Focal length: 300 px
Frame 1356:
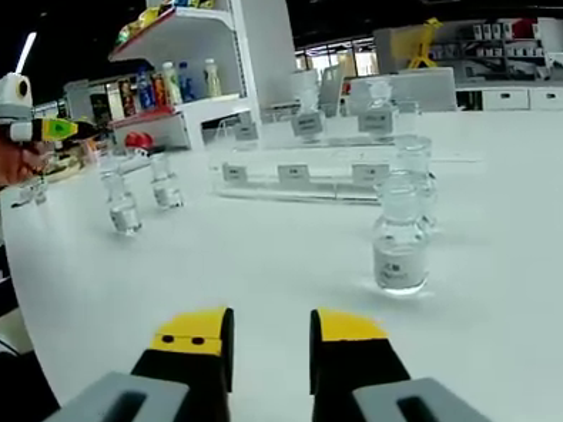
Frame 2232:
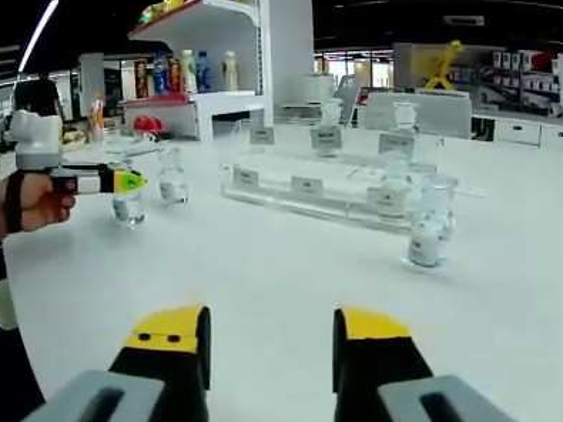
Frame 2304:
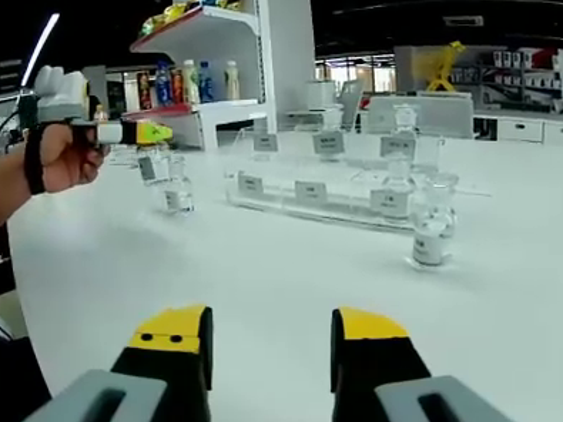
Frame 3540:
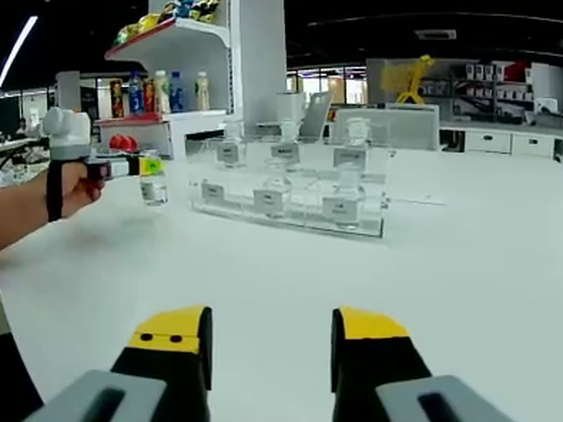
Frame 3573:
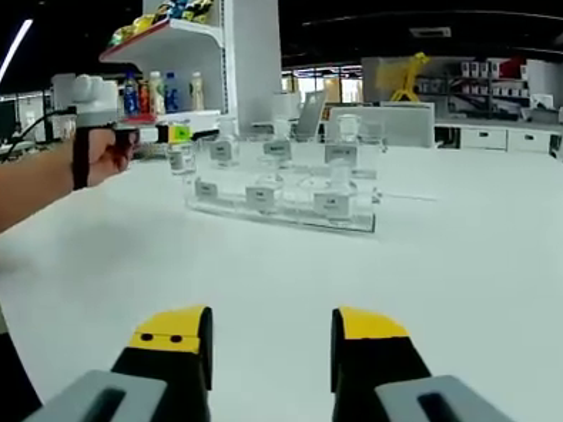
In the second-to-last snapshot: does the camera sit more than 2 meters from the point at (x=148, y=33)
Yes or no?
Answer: no
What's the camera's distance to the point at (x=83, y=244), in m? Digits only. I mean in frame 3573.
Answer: 0.379
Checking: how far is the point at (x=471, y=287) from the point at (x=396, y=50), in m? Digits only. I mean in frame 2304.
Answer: 5.933
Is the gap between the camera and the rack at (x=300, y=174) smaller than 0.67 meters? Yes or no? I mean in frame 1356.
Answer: yes
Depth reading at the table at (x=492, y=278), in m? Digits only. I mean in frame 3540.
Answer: 0.266
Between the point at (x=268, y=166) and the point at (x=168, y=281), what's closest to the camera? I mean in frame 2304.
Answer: point at (x=168, y=281)
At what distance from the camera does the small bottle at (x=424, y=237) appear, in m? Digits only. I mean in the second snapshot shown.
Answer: 0.268
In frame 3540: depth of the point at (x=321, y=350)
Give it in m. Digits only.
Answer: 0.217
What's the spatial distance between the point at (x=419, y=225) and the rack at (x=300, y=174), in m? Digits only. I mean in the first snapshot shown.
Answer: 0.246
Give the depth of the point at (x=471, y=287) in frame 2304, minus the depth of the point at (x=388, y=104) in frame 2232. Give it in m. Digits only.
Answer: -0.879
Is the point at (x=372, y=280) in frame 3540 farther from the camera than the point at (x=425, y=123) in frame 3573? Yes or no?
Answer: no
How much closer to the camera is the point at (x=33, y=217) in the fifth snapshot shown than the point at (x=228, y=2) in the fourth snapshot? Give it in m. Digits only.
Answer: 0.602
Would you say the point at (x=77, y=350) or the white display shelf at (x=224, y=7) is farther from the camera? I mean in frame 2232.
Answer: white display shelf at (x=224, y=7)
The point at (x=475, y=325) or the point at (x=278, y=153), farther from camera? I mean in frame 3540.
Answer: point at (x=278, y=153)
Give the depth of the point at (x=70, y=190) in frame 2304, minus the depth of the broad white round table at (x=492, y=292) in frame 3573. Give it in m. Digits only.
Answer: 0.414
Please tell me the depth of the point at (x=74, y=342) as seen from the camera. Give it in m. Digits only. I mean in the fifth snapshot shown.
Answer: 0.197
